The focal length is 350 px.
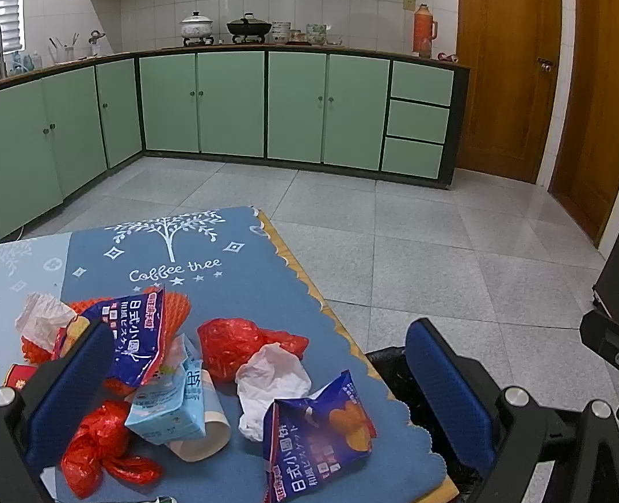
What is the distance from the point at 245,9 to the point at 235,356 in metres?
2.64

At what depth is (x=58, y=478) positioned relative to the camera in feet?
0.65

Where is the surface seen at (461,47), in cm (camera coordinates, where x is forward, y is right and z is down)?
(205.9, 114.0, -141.0)

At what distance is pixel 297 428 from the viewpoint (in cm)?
26.1

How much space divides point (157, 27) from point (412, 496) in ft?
10.30

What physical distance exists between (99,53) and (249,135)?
1.44 metres

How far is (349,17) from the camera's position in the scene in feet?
6.84

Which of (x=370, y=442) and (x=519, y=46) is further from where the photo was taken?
(x=519, y=46)

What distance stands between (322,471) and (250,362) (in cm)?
11.6

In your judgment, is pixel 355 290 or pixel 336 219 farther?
pixel 336 219

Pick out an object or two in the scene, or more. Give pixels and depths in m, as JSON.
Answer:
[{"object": "white crumpled tissue", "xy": [274, 381], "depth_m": 0.300}, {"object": "red plastic bag", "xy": [242, 344], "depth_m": 0.313}, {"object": "blue chip bag", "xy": [317, 442], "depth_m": 0.259}, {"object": "paper cup", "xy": [202, 442], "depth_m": 0.241}, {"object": "blue table mat", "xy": [202, 269], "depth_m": 0.475}, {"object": "light blue carton", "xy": [167, 401], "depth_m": 0.228}]

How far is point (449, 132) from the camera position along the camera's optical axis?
6.246 ft

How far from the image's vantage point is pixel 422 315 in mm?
1171

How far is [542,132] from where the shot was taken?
88.46 inches

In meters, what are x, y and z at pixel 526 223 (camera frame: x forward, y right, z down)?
(1.830, 1.308, -0.143)

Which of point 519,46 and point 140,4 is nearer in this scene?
point 519,46

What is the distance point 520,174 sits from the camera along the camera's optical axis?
246.2cm

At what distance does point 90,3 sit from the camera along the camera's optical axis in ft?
5.96
